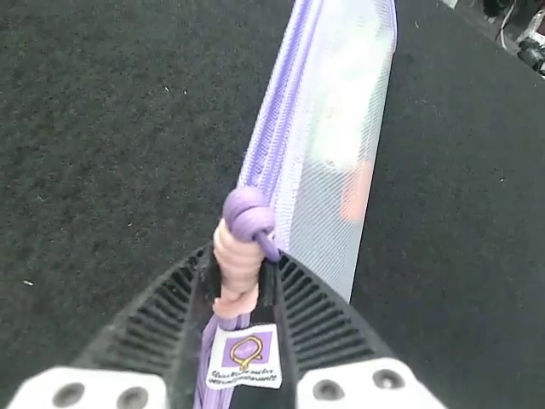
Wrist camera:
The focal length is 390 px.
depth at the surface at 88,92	26.0cm
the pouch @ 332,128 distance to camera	26.5cm
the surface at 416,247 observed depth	25.5cm
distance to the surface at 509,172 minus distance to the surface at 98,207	4.8cm
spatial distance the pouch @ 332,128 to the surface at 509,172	13.7cm
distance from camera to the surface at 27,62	26.2cm
